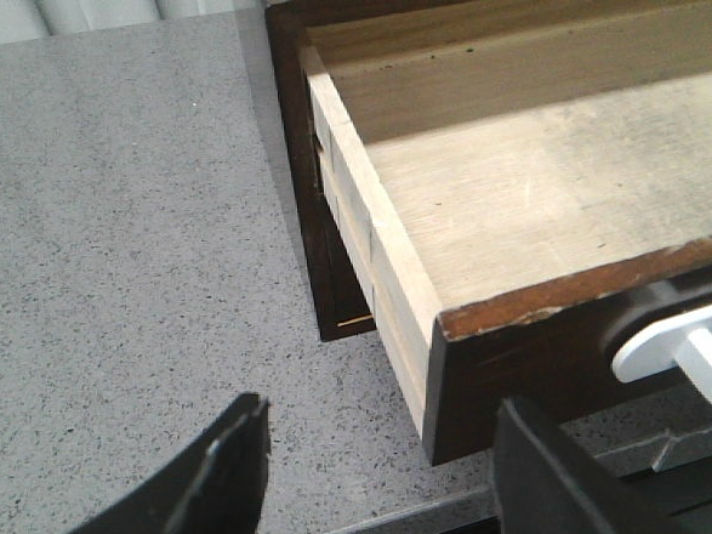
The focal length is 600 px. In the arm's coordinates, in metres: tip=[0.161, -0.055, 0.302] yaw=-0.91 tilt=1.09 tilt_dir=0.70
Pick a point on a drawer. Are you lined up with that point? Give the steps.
Drawer: at (541, 175)
Where the gripper would land, going straight down: below the picture
Gap right in the picture ≈ 0.074 m
Gap up in the picture ≈ 0.180 m
Picture right, in the arm's axes = (cos(yaw), sin(yaw)) = (cos(-0.91), sin(-0.91)) = (0.614, -0.790)
Picture up, in the arm's axes = (-sin(yaw), cos(yaw)) = (0.790, 0.614)
Move = gap right · picture right + gap up · picture up = 0.074 · (0.614, -0.790) + 0.180 · (0.790, 0.614) = (0.188, 0.052) m
Goal = tip + move = (0.161, -0.055) + (0.188, 0.052) = (0.349, -0.003) m
Length of the move = √(0.188² + 0.052²) = 0.195 m
Lined up (within 0.02 m)? 0.195 ≥ 0.02, so no
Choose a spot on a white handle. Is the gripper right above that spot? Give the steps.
White handle: at (691, 340)
Where the gripper would land, going straight down: below the picture
Gap right in the picture ≈ 0.087 m
Gap up in the picture ≈ 0.048 m
Picture right, in the arm's axes = (cos(yaw), sin(yaw)) = (cos(-0.91), sin(-0.91)) = (0.614, -0.790)
Picture up, in the arm's axes = (-sin(yaw), cos(yaw)) = (0.790, 0.614)
Move = gap right · picture right + gap up · picture up = 0.087 · (0.614, -0.790) + 0.048 · (0.790, 0.614) = (0.091, -0.039) m
Goal = tip + move = (0.161, -0.055) + (0.091, -0.039) = (0.252, -0.094) m
Length of the move = √(0.091² + (-0.039)²) = 0.099 m
Lined up (within 0.02 m)? 0.099 ≥ 0.02, so no
